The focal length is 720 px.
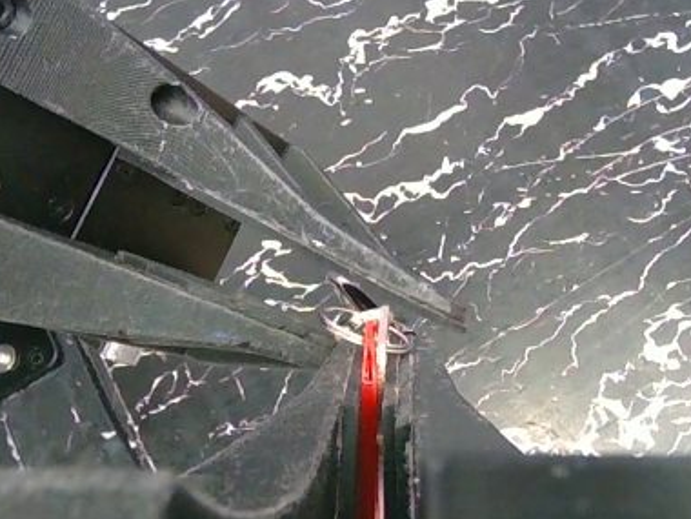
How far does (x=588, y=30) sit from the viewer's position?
0.532m

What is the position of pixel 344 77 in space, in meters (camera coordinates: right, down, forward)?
(0.000, -0.139, 0.554)

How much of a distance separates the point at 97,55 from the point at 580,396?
0.377m

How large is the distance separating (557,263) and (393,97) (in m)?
0.177

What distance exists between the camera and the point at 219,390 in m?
0.484

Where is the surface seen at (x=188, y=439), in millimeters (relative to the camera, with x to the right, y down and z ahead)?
(-101, 117, 476)

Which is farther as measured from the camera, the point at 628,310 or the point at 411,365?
the point at 628,310

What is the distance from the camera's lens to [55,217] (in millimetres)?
164

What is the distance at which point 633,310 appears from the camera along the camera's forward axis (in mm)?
452

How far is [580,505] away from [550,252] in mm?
460

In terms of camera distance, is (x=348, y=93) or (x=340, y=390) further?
(x=348, y=93)

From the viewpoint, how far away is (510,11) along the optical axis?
550 mm

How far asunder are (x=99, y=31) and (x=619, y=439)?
38.9 centimetres

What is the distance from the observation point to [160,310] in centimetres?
15.5

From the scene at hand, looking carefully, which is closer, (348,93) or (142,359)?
(142,359)

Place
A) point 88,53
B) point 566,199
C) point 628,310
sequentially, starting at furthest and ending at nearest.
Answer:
point 566,199, point 628,310, point 88,53

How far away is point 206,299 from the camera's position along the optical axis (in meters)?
0.158

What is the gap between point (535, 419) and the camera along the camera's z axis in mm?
440

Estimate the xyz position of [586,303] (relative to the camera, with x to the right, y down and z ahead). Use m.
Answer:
(0.159, 0.029, 0.459)

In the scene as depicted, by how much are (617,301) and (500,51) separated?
21.2cm

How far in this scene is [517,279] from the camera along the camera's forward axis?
1.554 ft

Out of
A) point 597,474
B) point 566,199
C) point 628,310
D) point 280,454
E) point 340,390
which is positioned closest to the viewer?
point 597,474

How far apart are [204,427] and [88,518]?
1.501 ft
